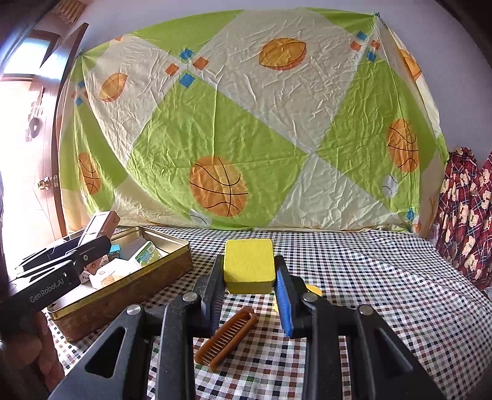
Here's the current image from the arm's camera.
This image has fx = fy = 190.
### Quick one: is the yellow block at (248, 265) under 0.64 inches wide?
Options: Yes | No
No

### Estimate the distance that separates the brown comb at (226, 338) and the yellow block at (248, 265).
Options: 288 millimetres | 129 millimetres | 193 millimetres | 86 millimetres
129 millimetres

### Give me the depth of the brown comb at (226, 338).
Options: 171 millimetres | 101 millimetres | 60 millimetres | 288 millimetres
171 millimetres

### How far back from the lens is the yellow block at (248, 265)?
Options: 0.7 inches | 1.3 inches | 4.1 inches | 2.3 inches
4.1 inches

